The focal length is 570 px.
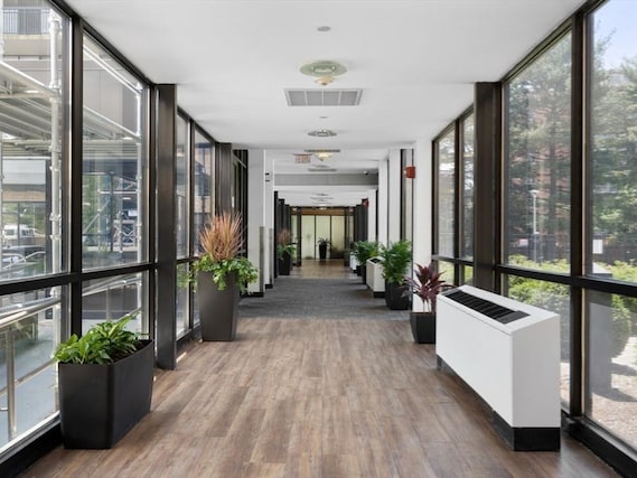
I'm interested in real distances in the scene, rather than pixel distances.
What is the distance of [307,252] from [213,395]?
22.6 m

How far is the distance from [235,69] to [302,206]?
801 inches

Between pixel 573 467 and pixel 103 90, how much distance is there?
3940mm

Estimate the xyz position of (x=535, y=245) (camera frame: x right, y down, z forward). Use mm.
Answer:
(1587, 49, 4185)

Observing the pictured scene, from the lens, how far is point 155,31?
3755 millimetres

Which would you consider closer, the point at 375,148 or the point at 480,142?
the point at 480,142

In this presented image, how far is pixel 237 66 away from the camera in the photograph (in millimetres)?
4531

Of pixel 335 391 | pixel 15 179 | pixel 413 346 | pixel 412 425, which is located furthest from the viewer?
pixel 413 346

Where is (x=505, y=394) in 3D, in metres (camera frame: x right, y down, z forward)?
(1.06, 0.88, 3.25)

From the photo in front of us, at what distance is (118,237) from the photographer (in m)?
4.54

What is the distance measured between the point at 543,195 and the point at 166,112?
10.7 ft

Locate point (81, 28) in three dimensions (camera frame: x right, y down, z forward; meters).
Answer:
(-1.49, -1.32, 3.52)

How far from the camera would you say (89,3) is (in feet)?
10.8

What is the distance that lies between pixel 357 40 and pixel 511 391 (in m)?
2.47

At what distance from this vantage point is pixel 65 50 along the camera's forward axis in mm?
3459

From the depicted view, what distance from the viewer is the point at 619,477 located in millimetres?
2854

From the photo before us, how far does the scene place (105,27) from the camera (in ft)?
12.0

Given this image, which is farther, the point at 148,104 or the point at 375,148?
the point at 375,148

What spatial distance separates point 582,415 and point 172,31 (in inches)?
140

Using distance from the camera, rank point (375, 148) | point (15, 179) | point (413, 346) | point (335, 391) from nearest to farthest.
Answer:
point (15, 179) → point (335, 391) → point (413, 346) → point (375, 148)

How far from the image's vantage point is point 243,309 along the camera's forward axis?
908 cm

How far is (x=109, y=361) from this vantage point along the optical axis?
3153 mm

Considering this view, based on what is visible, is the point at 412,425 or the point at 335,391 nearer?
the point at 412,425
